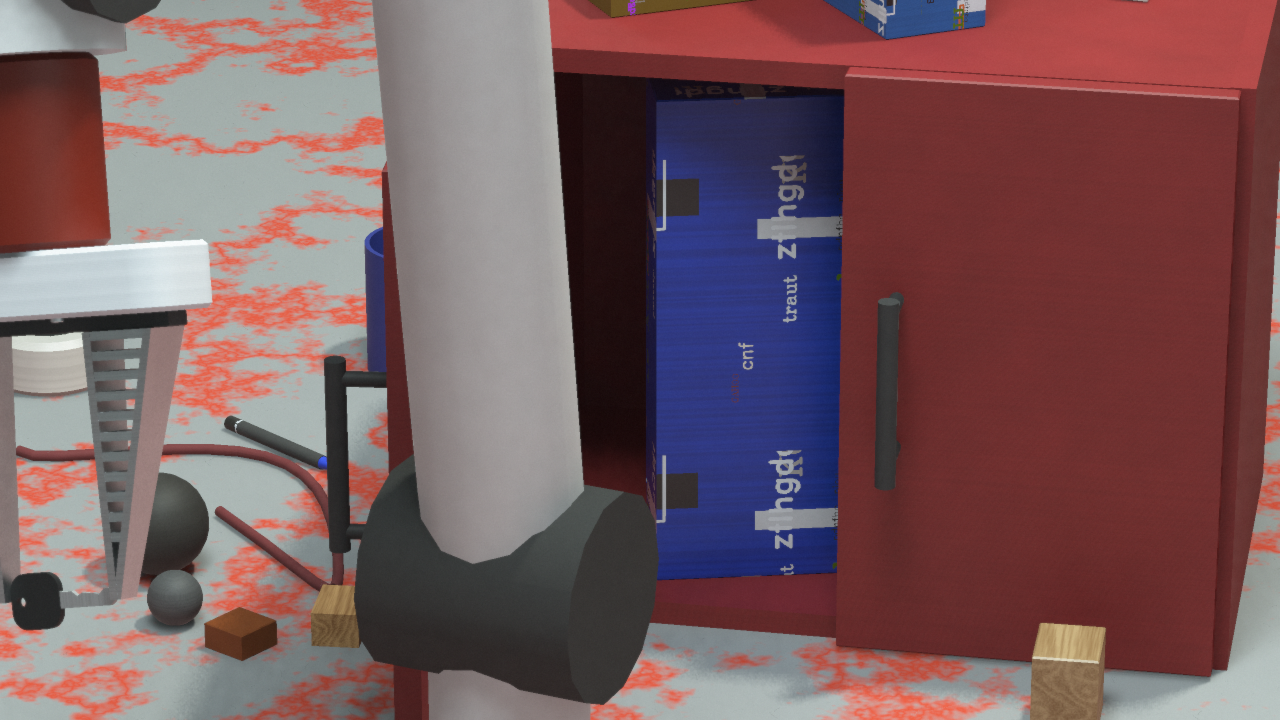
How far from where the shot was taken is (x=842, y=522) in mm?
2433

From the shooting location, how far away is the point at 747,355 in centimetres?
246.9

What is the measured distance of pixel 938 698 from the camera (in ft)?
7.895

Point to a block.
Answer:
(335, 618)

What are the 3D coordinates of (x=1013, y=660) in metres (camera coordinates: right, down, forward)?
(0.199, 0.160, 2.444)

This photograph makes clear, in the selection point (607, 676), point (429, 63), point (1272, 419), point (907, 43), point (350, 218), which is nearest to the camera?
point (429, 63)

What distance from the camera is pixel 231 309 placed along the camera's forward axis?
293.4cm

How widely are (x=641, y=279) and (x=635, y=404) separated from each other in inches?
3.15

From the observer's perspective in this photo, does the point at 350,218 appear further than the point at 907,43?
Yes

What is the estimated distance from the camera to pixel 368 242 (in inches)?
110.67

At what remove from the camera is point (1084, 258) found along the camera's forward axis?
2.353m

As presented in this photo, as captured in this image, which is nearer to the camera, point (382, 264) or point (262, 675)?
point (262, 675)

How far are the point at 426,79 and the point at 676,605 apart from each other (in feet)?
1.871

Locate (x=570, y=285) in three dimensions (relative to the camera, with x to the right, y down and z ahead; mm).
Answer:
(-41, -43, 2682)

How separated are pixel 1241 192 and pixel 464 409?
1.586 ft

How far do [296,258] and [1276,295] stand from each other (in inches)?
25.15

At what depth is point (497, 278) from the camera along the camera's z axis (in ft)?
6.674

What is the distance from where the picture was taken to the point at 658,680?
2427 millimetres
